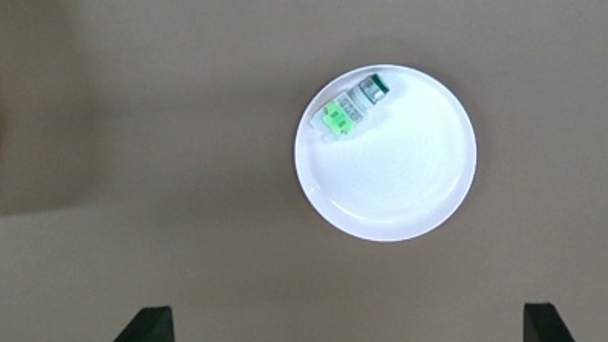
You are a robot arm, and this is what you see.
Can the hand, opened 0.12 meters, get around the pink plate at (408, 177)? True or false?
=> False.
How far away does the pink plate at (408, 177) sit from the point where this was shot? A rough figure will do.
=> Roughly 62 centimeters.
